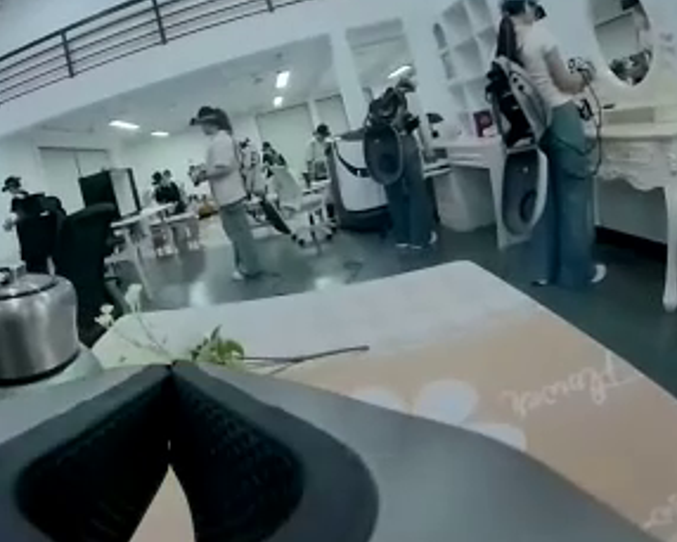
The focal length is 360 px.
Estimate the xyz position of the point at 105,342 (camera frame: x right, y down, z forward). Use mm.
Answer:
(-400, 150, 558)

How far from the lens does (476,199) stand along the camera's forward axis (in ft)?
10.470

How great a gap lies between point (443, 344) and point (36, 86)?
590.2 cm

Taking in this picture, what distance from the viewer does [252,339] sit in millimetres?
570

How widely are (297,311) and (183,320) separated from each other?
0.215m

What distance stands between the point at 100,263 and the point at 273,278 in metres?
1.796

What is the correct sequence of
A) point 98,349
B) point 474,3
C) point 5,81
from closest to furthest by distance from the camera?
point 98,349
point 474,3
point 5,81

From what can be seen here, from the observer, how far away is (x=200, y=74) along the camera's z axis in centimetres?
399.0

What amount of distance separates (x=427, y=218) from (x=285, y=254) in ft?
4.802

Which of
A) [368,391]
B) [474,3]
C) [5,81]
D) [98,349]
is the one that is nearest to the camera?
[368,391]

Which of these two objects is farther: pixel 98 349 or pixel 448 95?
pixel 448 95

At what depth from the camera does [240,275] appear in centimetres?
332.4

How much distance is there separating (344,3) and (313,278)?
3476 mm

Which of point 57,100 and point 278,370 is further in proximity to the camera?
point 57,100

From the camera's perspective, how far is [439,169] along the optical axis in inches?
126.30

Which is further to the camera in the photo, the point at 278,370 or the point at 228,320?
the point at 228,320

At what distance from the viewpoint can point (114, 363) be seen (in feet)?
1.616

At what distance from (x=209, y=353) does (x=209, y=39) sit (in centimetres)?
464.3

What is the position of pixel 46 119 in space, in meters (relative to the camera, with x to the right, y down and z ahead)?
(-3.990, -2.067, 3.518)

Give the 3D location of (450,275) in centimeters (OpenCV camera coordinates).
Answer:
(20.4, 1.2, 70.2)

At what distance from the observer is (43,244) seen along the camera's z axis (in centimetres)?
199.3

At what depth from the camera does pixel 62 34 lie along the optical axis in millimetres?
3219

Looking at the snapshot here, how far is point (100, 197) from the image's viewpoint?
101.15 inches
